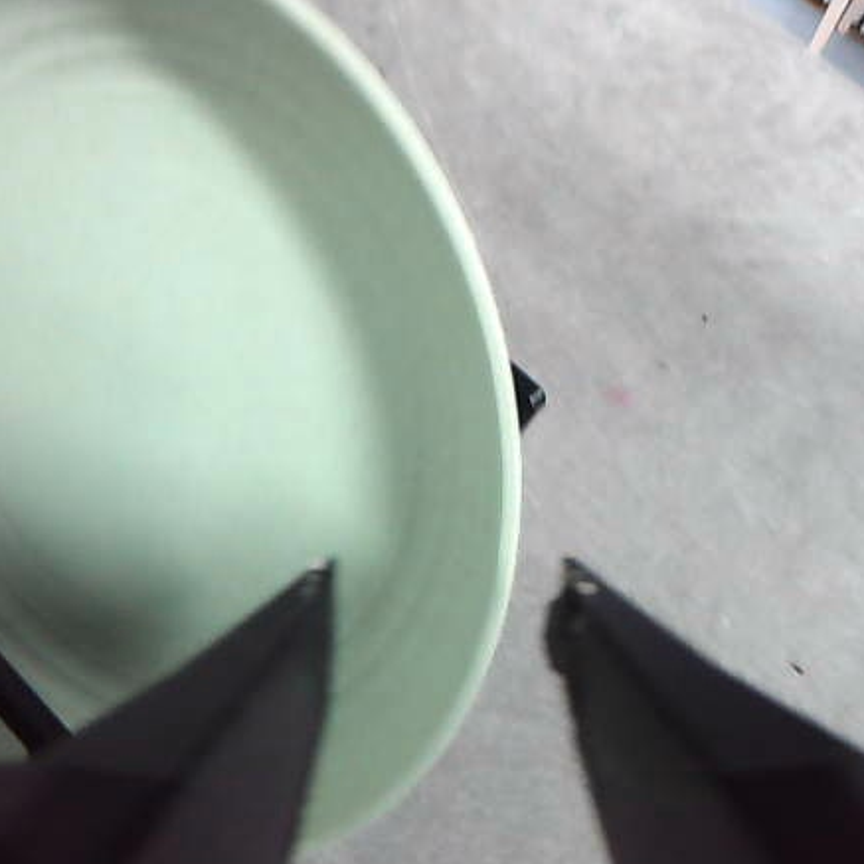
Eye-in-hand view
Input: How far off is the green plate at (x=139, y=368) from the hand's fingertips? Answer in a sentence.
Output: Distance from the claw tips to the green plate is estimated at 111 mm.
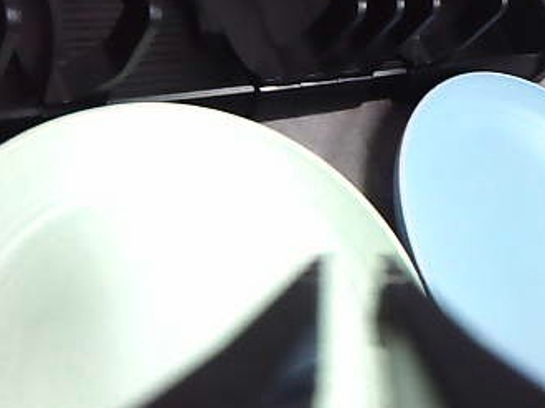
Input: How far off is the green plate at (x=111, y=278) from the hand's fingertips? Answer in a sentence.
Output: Distance from the claw tips to the green plate at (x=111, y=278) is estimated at 174 mm.
